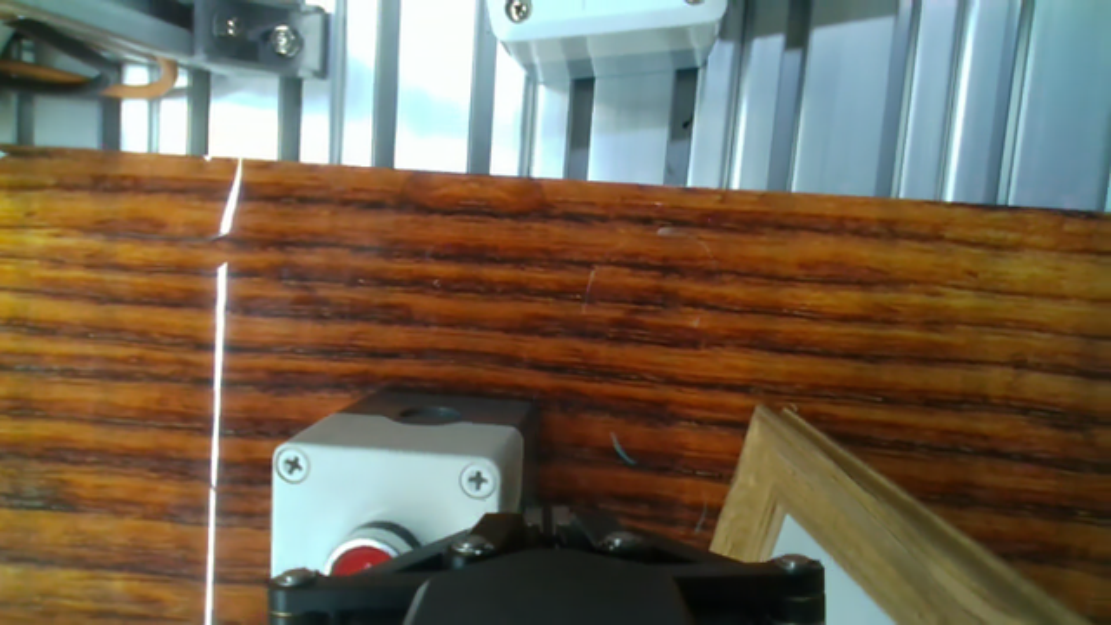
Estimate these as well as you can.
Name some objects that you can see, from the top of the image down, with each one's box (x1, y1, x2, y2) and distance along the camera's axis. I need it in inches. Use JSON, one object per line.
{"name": "white plastic box", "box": [271, 392, 533, 575], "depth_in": 9.5}
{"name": "wooden picture frame", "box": [712, 406, 1085, 625], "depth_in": 7.8}

